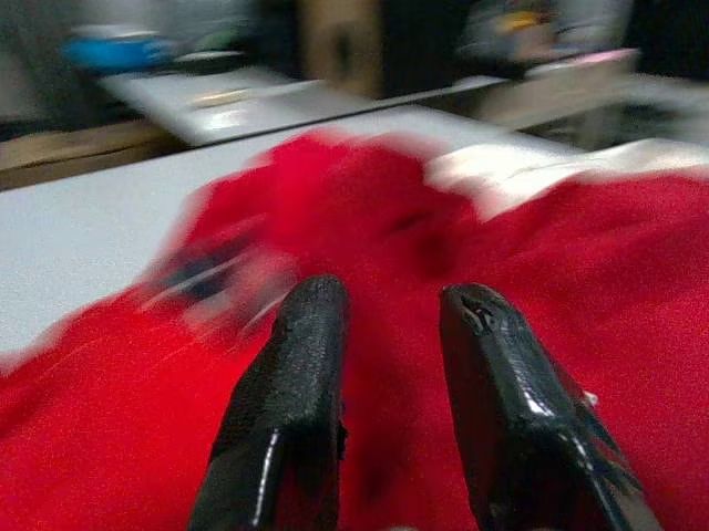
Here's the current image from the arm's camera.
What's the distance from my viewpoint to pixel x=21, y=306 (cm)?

36.6 cm

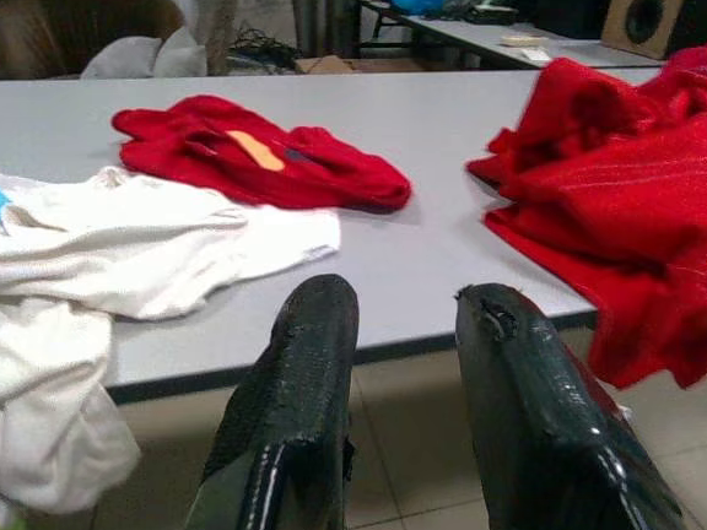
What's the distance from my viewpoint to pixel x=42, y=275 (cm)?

28.3 cm

